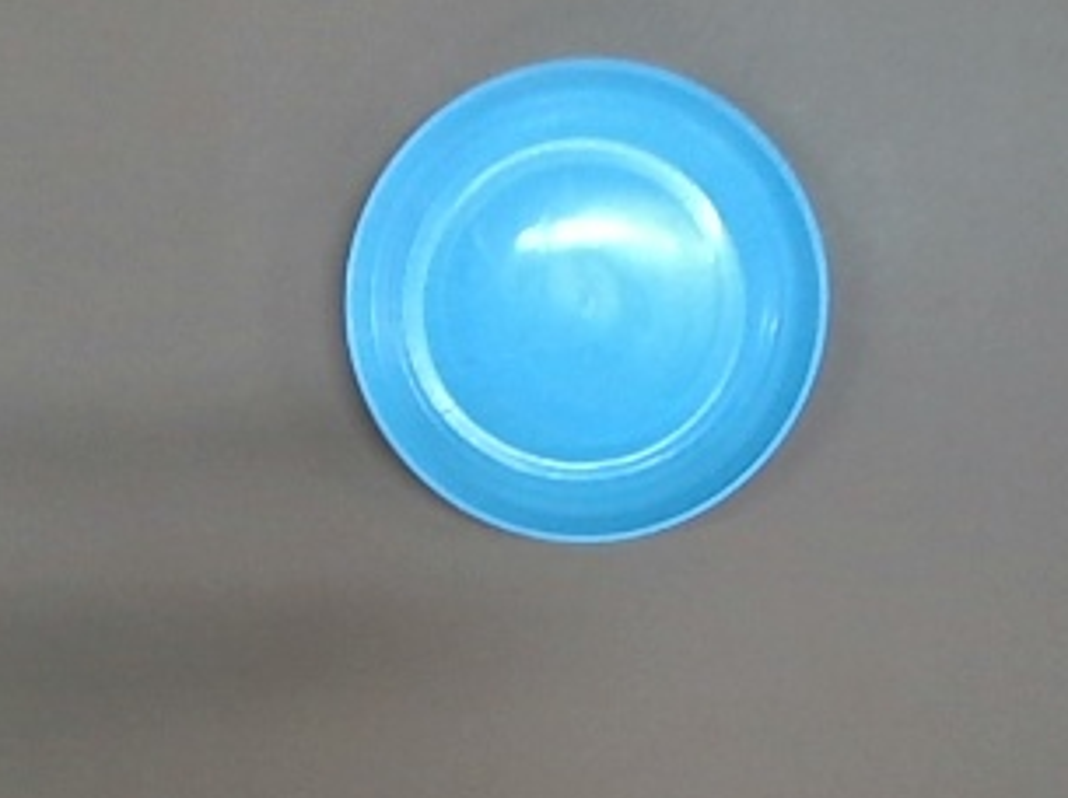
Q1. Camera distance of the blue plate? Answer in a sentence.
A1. It's 22.5 inches away.

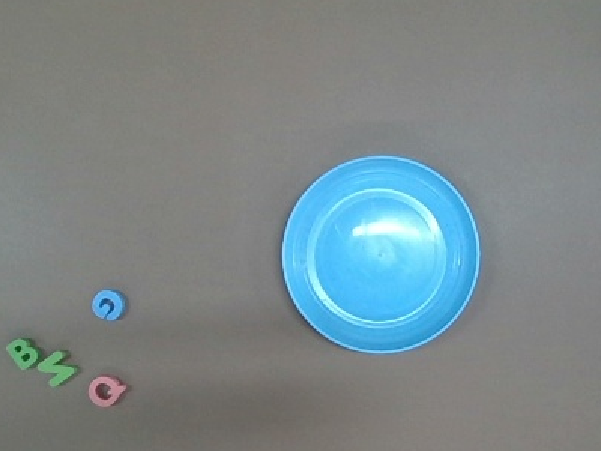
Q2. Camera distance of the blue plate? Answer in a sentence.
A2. It's 23.6 inches away.

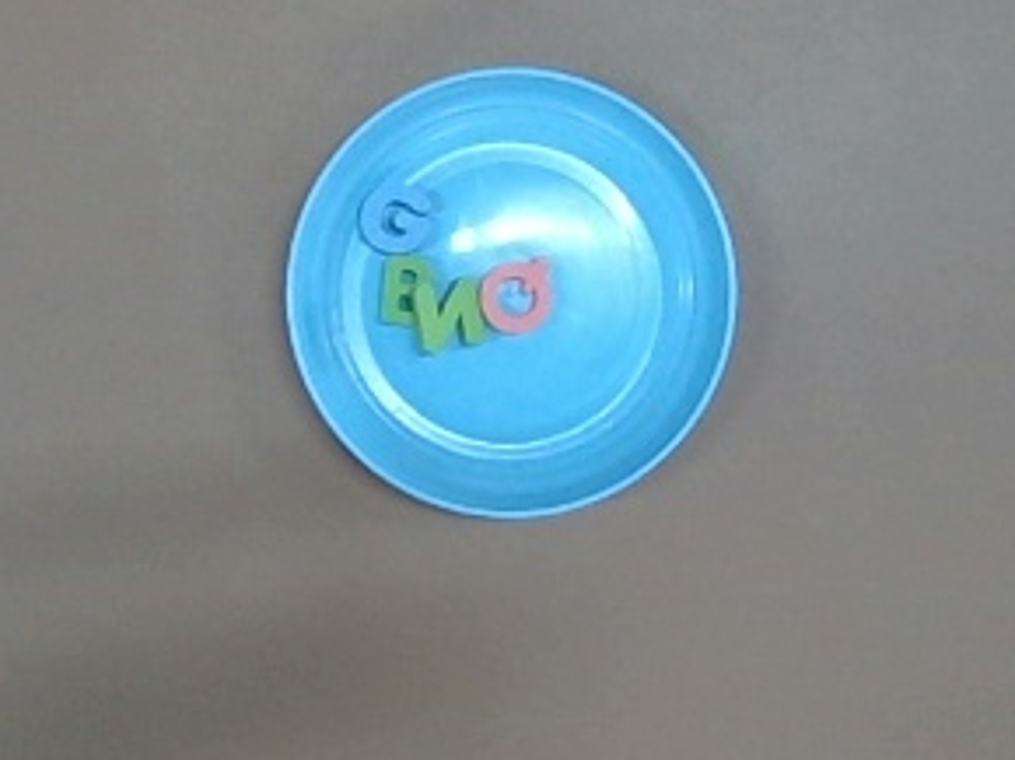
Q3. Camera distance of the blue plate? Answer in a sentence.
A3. It's 24.2 inches away.

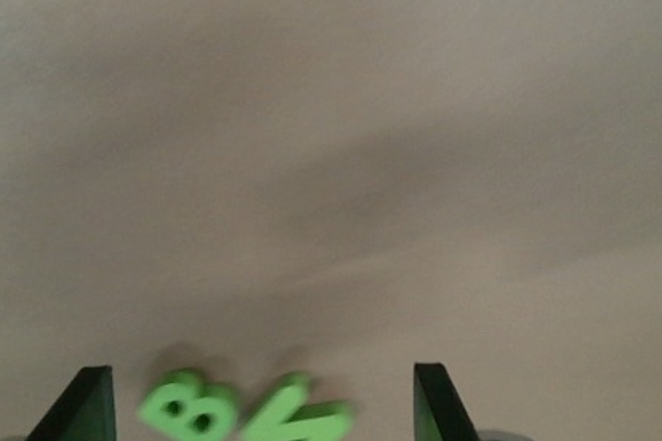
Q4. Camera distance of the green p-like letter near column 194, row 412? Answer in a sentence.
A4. It's 8.8 inches away.

